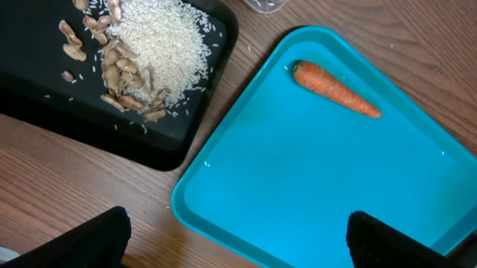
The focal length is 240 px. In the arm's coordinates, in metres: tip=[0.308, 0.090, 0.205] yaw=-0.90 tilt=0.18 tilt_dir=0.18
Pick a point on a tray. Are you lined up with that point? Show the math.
Tray: at (300, 163)
Going straight down, the gripper lands at: (224, 112)
Offset right in the image ≈ 0.104 m
Offset up in the image ≈ -0.071 m
Image right, in the arm's axes = (cos(yaw), sin(yaw)) = (cos(-0.90), sin(-0.90)) = (0.622, -0.783)
Image up, in the arm's axes = (-sin(yaw), cos(yaw)) = (0.783, 0.622)
Move = offset right · image right + offset up · image up = 0.104 · (0.622, -0.783) + (-0.071) · (0.783, 0.622) = (0.009, -0.126) m
Goal = tip + move = (0.308, 0.090) + (0.009, -0.126) = (0.317, -0.036) m
Distance to move = √(0.009² + (-0.126)²) = 0.126 m
Lined up (within 0.02 m)? 0.126 ≥ 0.02, so no
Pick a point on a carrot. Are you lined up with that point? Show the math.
Carrot: at (314, 78)
Going straight down, the gripper lands at: (224, 112)
Offset right in the image ≈ 0.100 m
Offset up in the image ≈ 0.043 m
Image right, in the arm's axes = (cos(yaw), sin(yaw)) = (cos(-0.90), sin(-0.90)) = (0.622, -0.783)
Image up, in the arm's axes = (-sin(yaw), cos(yaw)) = (0.783, 0.622)
Move = offset right · image right + offset up · image up = 0.100 · (0.622, -0.783) + 0.043 · (0.783, 0.622) = (0.096, -0.052) m
Goal = tip + move = (0.308, 0.090) + (0.096, -0.052) = (0.404, 0.038) m
Distance to move = √(0.096² + (-0.052)²) = 0.109 m
Lined up (within 0.02 m)? 0.109 ≥ 0.02, so no
